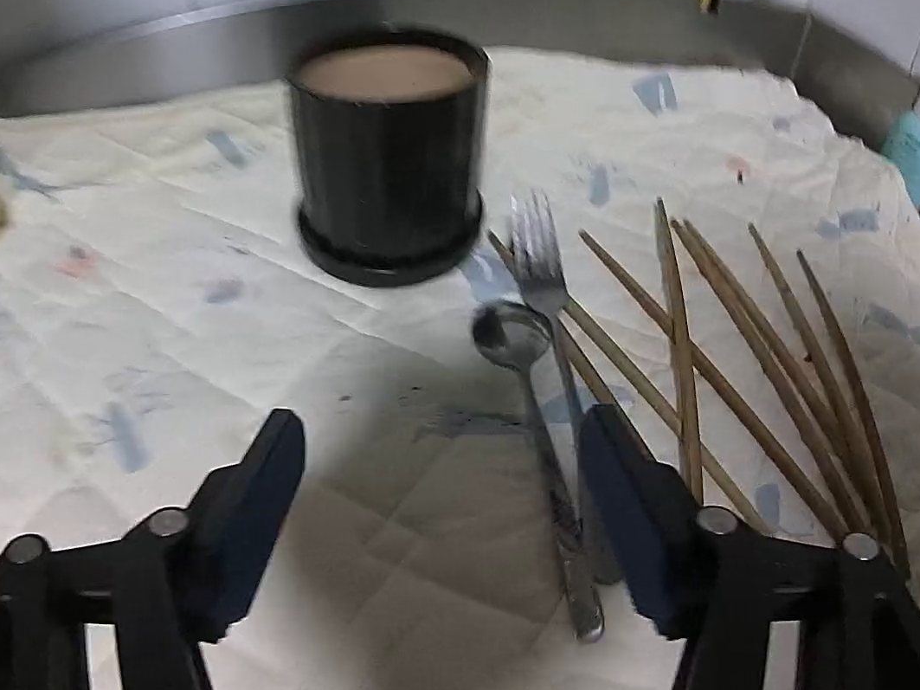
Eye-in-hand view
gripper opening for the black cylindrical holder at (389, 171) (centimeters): 9
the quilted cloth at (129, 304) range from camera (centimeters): 28
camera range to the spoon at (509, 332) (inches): 11
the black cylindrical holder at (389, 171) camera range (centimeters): 25
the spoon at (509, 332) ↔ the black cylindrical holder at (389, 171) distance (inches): 4
